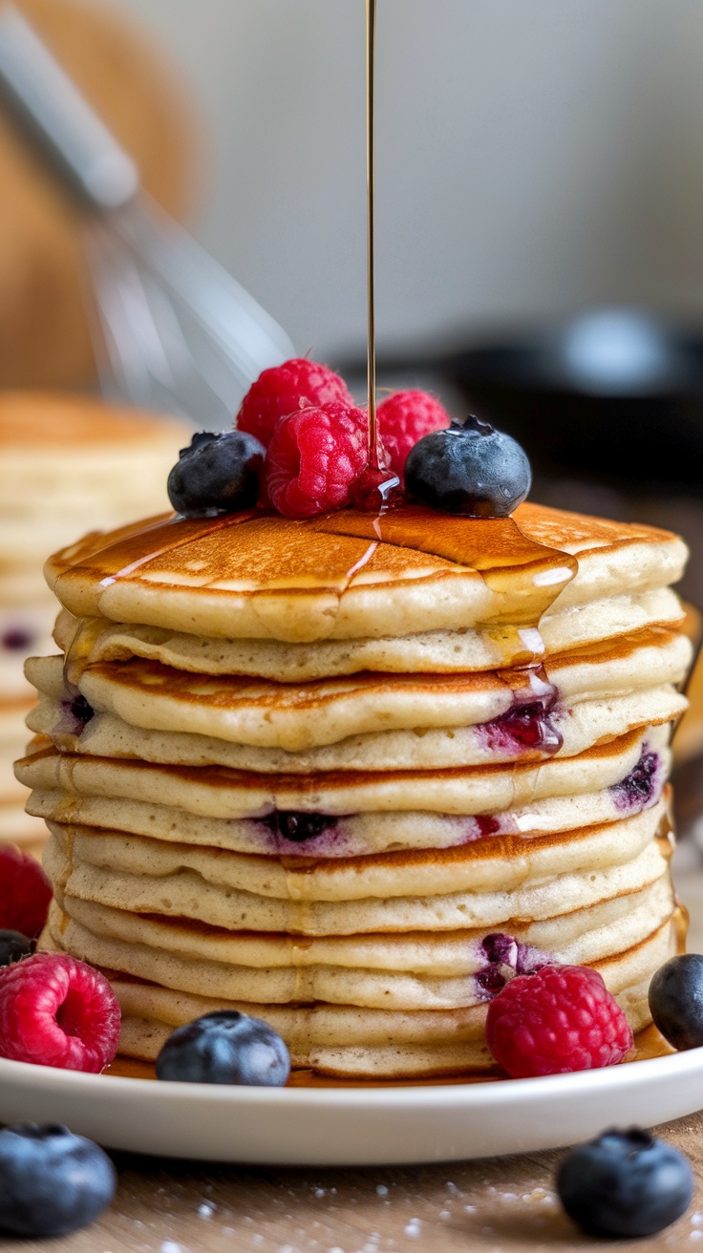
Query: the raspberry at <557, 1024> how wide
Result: 2.0 cm.
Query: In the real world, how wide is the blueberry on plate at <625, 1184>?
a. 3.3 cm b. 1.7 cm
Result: b. 1.7 cm
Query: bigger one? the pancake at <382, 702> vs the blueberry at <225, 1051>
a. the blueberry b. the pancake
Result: b. the pancake
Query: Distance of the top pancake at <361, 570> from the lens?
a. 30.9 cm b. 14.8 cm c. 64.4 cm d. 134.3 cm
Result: a. 30.9 cm
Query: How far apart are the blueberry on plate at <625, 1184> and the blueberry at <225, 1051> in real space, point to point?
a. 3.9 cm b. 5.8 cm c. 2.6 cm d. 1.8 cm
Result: b. 5.8 cm
